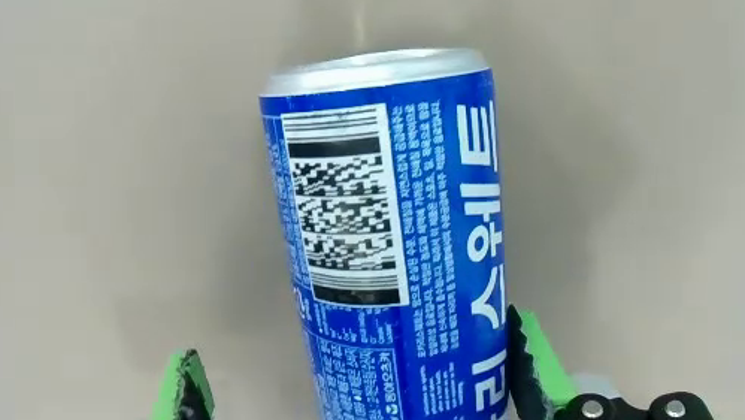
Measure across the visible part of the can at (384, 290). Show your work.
Real span ≈ 4.6 cm
Edge pixels: (295, 296), (504, 282)
Apparent span = √((504 - 295)² + (296 - 282)²) = 209 px
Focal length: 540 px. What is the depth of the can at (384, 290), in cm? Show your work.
Depth = focal length · real span / apparent span = 540 · 4.6 / 209 = 11.9 cm
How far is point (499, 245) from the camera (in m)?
0.116
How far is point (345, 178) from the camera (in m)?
0.103
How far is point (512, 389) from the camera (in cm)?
13.4
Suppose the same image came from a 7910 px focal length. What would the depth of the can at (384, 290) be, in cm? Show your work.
Depth = focal length · real span / apparent span = 7910 · 4.6 / 209 = 174.1 cm
